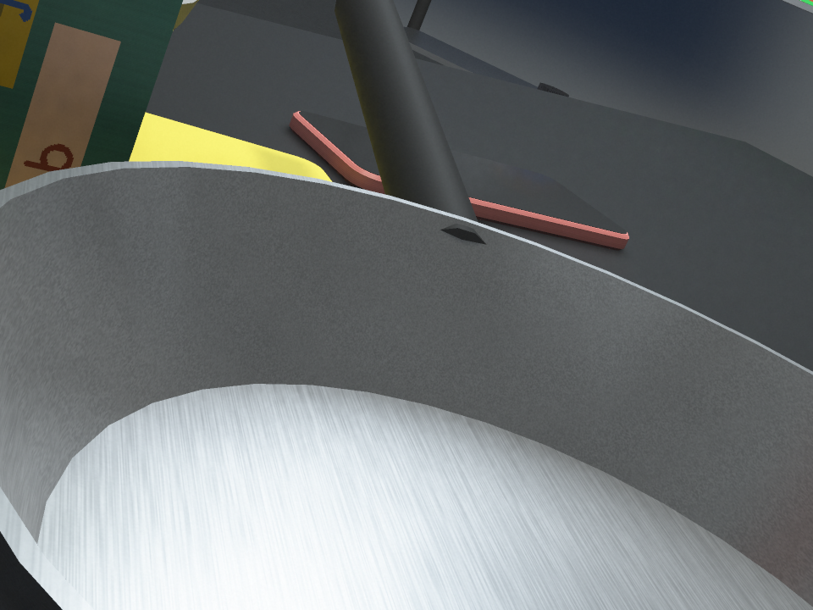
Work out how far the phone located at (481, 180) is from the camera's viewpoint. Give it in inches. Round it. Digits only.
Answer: 22
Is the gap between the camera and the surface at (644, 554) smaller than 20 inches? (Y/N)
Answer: Y
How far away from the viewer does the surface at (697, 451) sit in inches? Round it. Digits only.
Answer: 12
